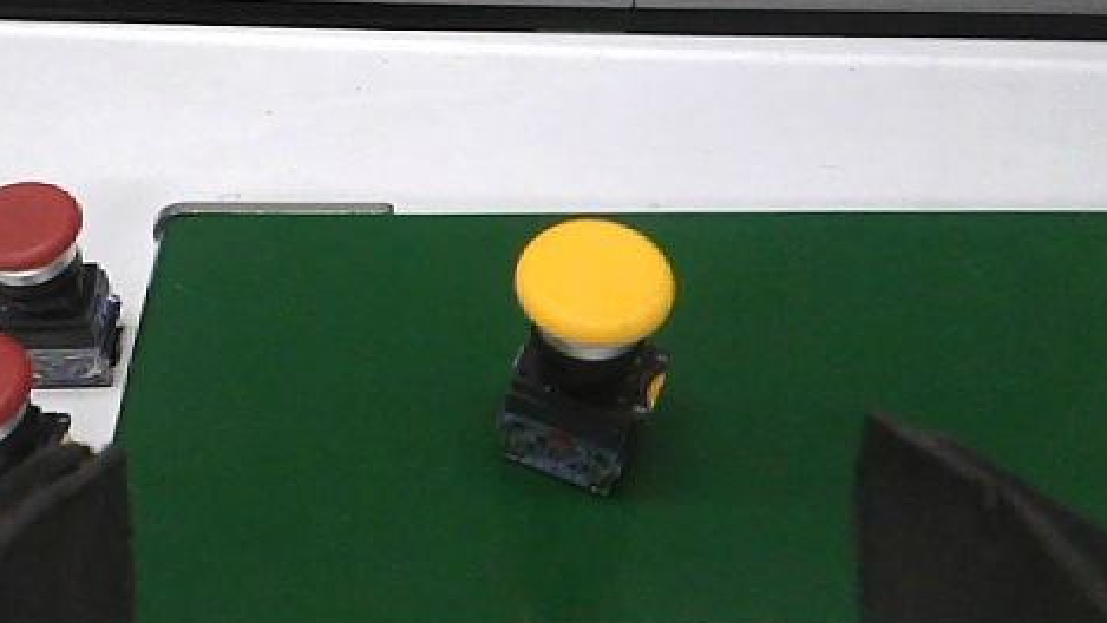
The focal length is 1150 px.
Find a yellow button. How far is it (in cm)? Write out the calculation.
Location: (593, 279)
Endpoints: (518, 283), (673, 283)
Size in pixels = 673 - 518 = 155 px
Actual size ≈ 3.7 cm
Distance from the camera = focal length * actual size / size in pixels = 1150 * 3.7 / 155 = 27.5 cm
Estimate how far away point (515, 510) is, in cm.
31.7
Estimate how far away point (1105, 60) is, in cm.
56.0
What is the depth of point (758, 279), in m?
0.375
